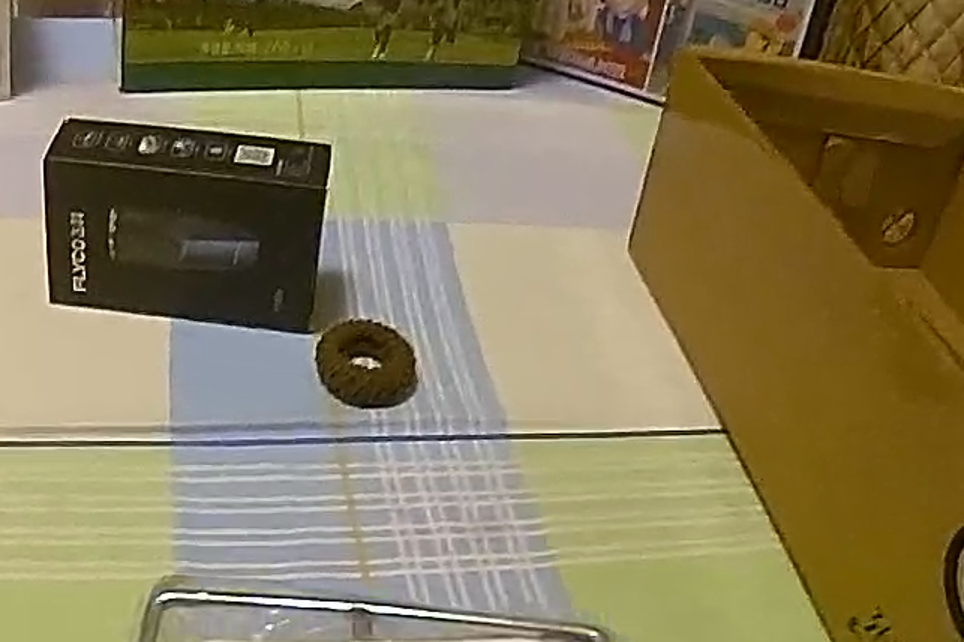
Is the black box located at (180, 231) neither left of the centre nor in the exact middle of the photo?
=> no
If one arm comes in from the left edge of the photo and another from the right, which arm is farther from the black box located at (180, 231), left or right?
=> right
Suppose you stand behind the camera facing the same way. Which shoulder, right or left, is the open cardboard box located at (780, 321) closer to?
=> right
